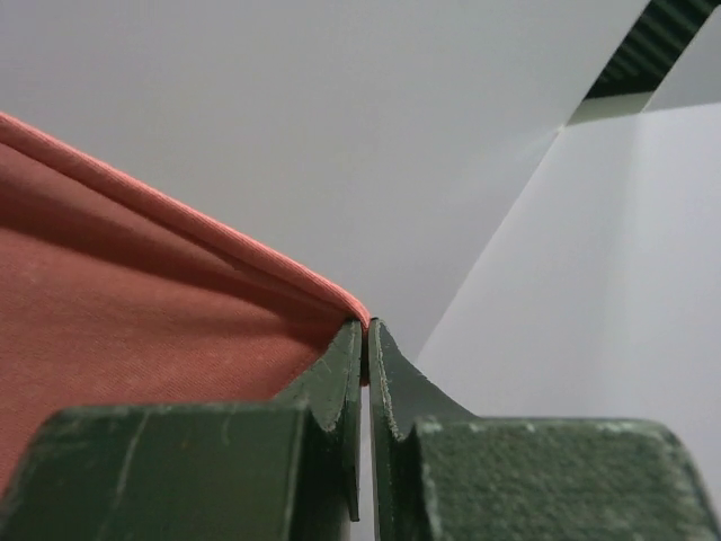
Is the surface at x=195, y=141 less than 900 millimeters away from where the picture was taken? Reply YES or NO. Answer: YES
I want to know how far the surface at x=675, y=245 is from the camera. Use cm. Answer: 54.4 centimeters
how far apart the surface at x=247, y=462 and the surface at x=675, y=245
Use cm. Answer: 64.5 centimeters
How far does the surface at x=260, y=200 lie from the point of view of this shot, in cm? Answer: 54.9 centimeters
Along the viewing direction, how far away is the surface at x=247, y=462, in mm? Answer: 31 millimeters
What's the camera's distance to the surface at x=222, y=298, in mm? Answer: 177 millimeters
